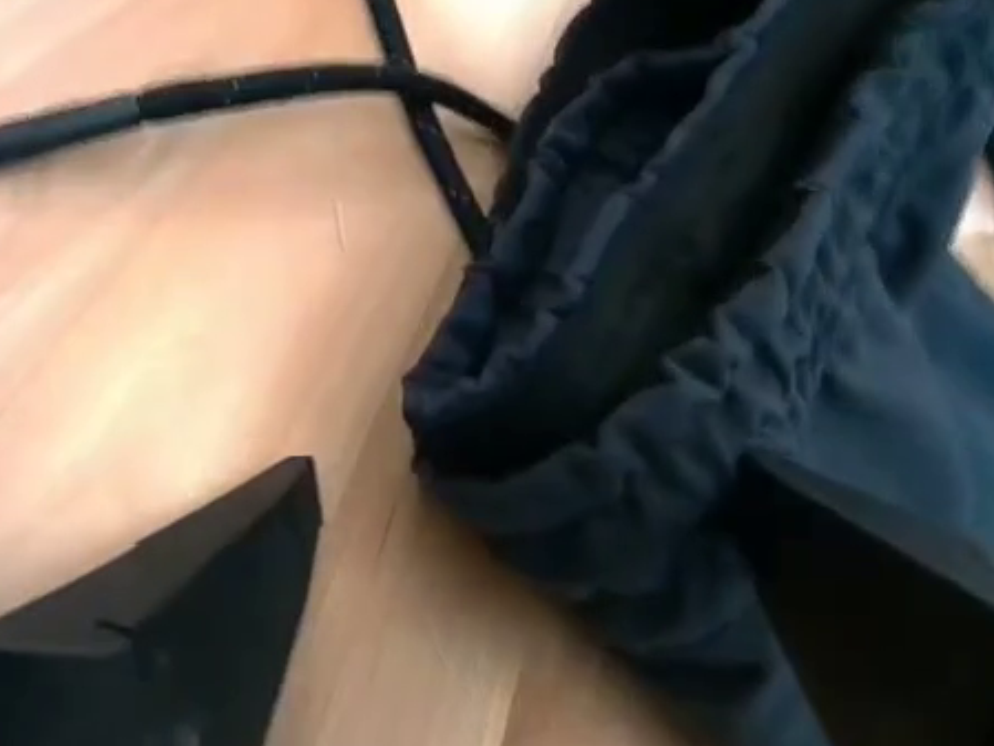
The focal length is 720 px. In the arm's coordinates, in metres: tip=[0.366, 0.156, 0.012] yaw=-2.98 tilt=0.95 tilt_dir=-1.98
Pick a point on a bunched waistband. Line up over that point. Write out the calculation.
Bunched waistband: pixel (654, 399)
Where the gripper would land: (523, 500)
Error right in the picture ≈ 0.001 m
Error up in the picture ≈ 0.009 m
Picture right, in the arm's axes = (cos(yaw), sin(yaw)) = (cos(-2.98), sin(-2.98)) = (-0.987, -0.161)
Picture up, in the arm's axes = (-sin(yaw), cos(yaw)) = (0.161, -0.987)
Move = error right · picture right + error up · picture up = 0.001 · (-0.987, -0.161) + 0.009 · (0.161, -0.987) = (0.000, -0.009) m
New position = tip + move = (0.366, 0.156) + (0.000, -0.009) = (0.366, 0.147) m
Length of the move = √(0.000² + (-0.009)²) = 0.009 m
Lined up already (within 0.02 m)? 0.009 < 0.02, so yes
